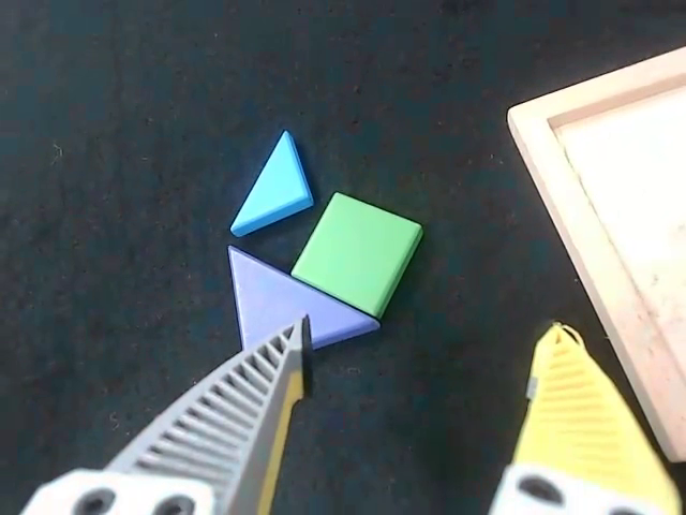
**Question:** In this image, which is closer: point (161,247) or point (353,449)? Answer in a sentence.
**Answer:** Of point (161,247) and point (353,449), the shallower in depth is point (353,449).

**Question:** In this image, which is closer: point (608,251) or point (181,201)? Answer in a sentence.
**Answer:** Of point (608,251) and point (181,201), the shallower in depth is point (608,251).

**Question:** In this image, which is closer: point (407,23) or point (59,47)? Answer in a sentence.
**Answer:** Of point (407,23) and point (59,47), the shallower in depth is point (407,23).

